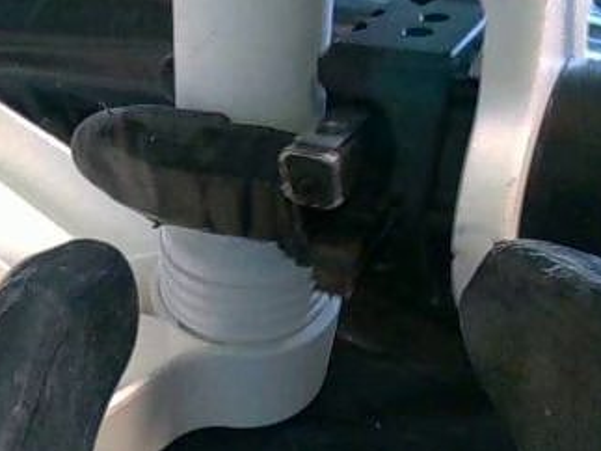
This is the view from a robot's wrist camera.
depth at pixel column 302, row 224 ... 13.4 cm
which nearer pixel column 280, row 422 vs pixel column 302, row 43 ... pixel column 302, row 43
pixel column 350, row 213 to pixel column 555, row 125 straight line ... 3.7 cm
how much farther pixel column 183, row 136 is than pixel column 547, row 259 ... 5.0 cm
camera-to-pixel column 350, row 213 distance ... 13.6 cm
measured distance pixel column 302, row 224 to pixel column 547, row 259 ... 5.5 cm
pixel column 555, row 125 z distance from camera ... 12.2 cm
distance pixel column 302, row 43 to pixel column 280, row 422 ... 9.6 cm
